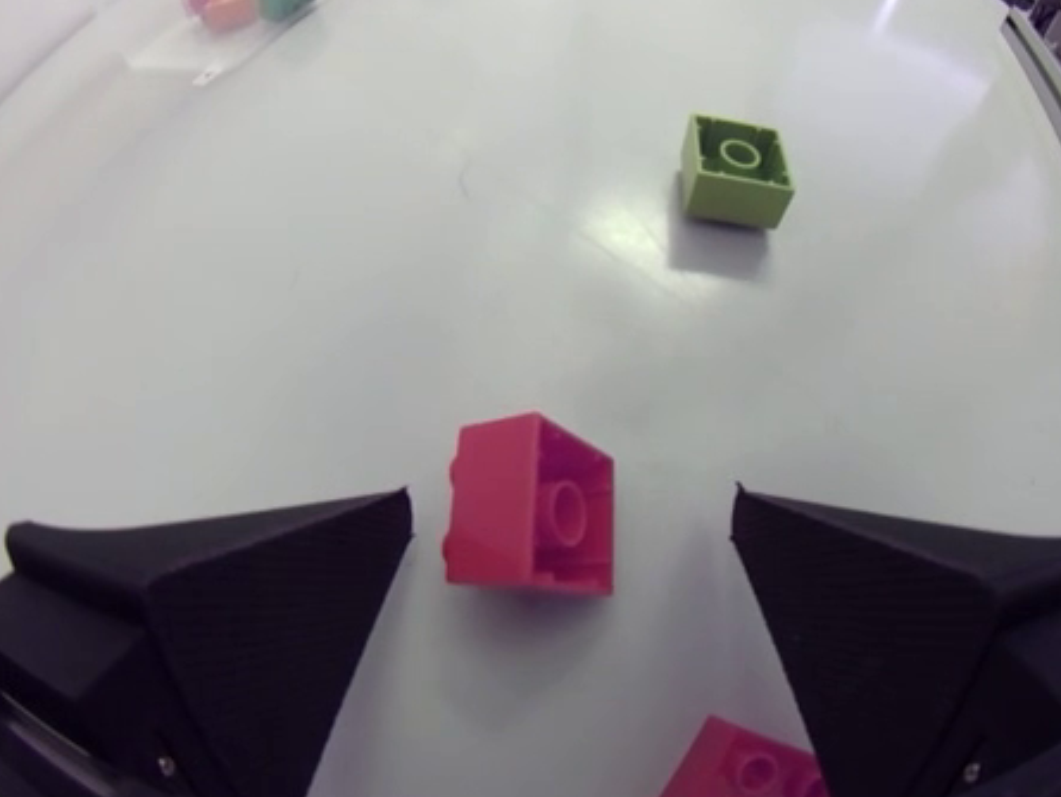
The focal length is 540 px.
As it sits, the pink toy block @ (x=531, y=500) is 38 millimeters tall.
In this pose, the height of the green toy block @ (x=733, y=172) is 23 millimeters.
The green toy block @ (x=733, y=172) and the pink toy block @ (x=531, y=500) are 121 millimeters apart.
